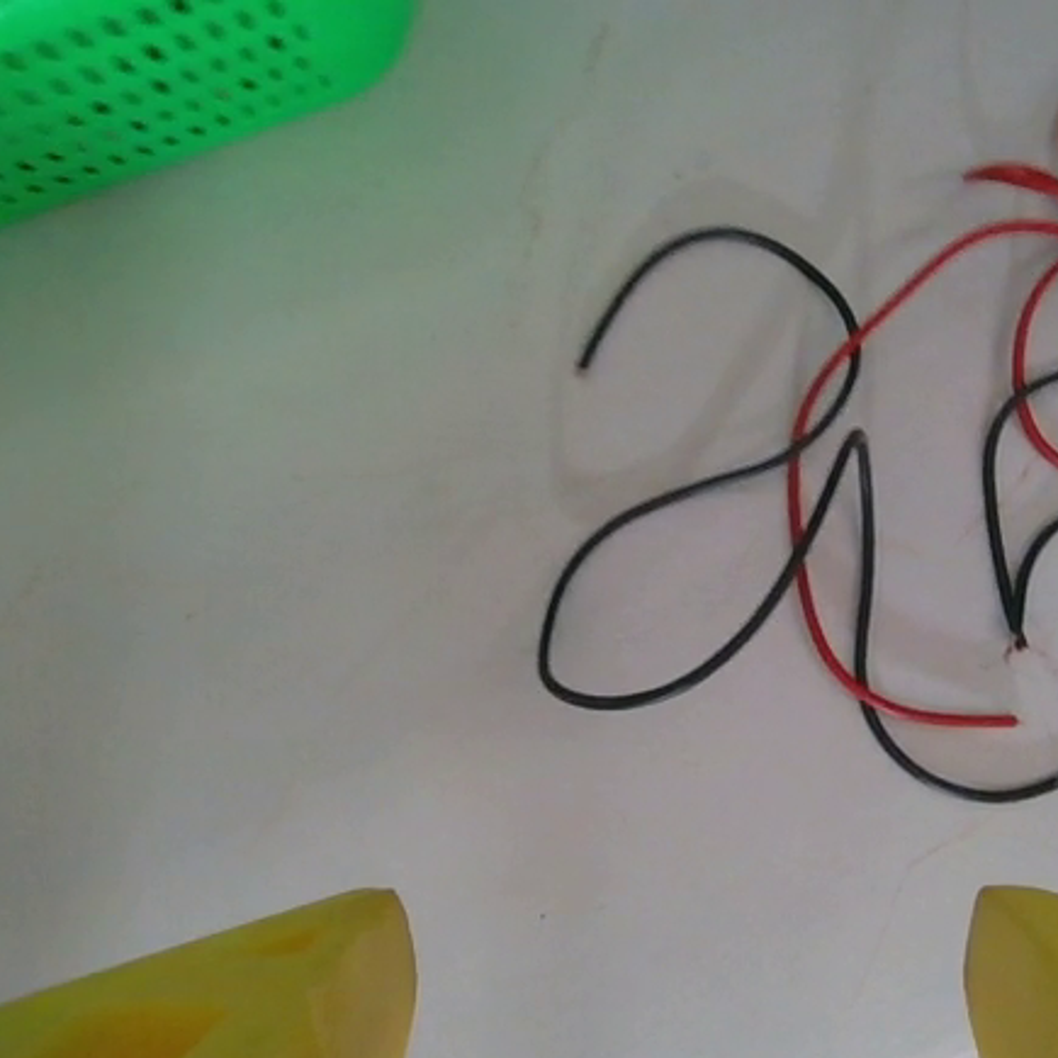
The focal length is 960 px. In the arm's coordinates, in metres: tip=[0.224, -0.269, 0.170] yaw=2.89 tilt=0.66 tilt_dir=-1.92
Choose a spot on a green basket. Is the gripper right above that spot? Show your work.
Green basket: at (30, 103)
Going straight down, the gripper lands at: (645, 844)
Offset right in the image ≈ -0.138 m
Offset up in the image ≈ 0.165 m
Image right, in the arm's axes = (cos(yaw), sin(yaw)) = (cos(2.89), sin(2.89)) = (-0.969, 0.249)
Image up, in the arm's axes = (-sin(yaw), cos(yaw)) = (-0.249, -0.969)
Move = offset right × image right + offset up × image up = -0.138 × (-0.969, 0.249) + 0.165 × (-0.249, -0.969) = (0.093, -0.194) m
New position = tip + move = (0.224, -0.269) + (0.093, -0.194) = (0.317, -0.463) m
Length of the move = √(0.093² + (-0.194)²) = 0.215 m
Lined up (within 0.02 m)? 0.215 ≥ 0.02, so no
